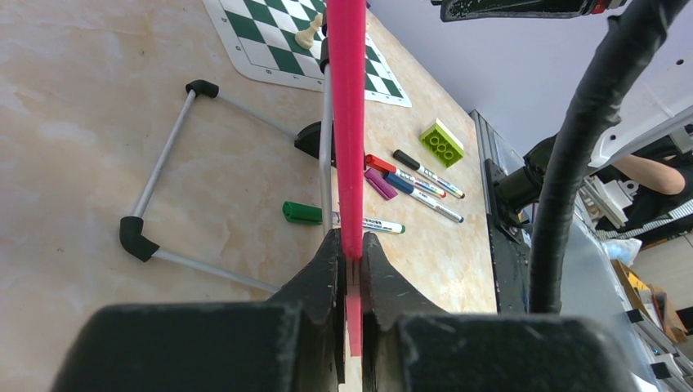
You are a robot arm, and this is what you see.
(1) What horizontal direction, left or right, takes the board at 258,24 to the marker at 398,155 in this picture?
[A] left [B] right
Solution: [B]
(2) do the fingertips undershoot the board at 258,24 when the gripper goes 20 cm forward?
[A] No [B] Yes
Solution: [B]
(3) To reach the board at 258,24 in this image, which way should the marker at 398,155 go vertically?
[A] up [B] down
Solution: [A]
